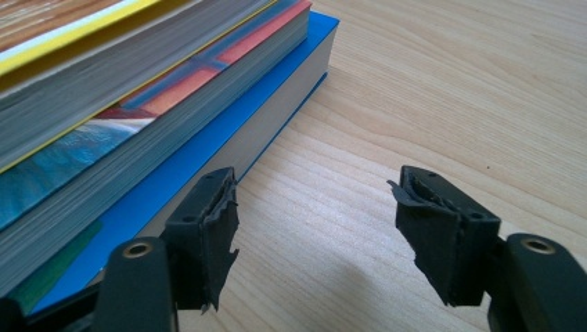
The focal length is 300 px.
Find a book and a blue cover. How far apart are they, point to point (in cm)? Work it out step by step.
Book: at (129, 143), depth ≈ 8.9 cm
Blue cover: at (129, 215), depth ≈ 9.4 cm
Offset in the image plane ≈ 2.2 cm
Depth offset = 9.4 - 8.9 = 0.5 cm
Distance = √(offset in the image plane² + depth offset²) = √(2.2² + 0.5²) = 2.3 cm
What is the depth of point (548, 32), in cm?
23.7
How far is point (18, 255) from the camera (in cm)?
7.6
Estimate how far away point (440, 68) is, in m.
0.20
